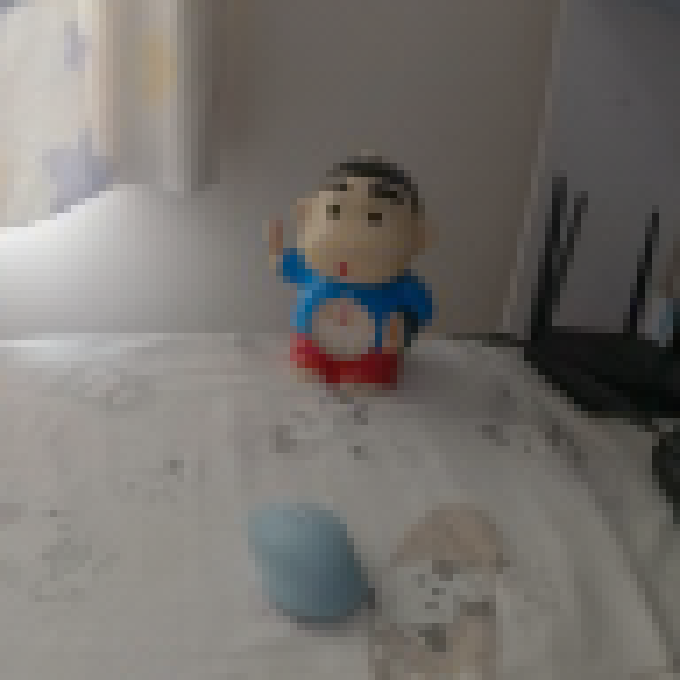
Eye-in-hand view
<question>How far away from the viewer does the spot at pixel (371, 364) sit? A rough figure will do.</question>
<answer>60 centimeters from the camera.</answer>
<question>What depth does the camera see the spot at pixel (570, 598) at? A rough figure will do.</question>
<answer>Roughly 39 centimeters.</answer>
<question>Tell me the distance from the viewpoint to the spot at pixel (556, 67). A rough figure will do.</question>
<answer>Roughly 78 centimeters.</answer>
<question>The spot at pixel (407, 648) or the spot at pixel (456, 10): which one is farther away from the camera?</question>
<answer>The spot at pixel (456, 10) lies farther out.</answer>
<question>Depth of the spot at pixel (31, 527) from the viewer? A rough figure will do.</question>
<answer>I'd say 39 centimeters.</answer>
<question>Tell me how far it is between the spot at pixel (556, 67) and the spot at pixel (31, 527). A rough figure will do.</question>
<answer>My estimate is 84 centimeters.</answer>
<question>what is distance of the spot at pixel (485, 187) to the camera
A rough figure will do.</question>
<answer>Looks like 89 centimeters.</answer>
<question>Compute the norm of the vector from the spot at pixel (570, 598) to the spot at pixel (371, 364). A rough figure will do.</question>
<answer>Roughly 29 centimeters in a straight line.</answer>
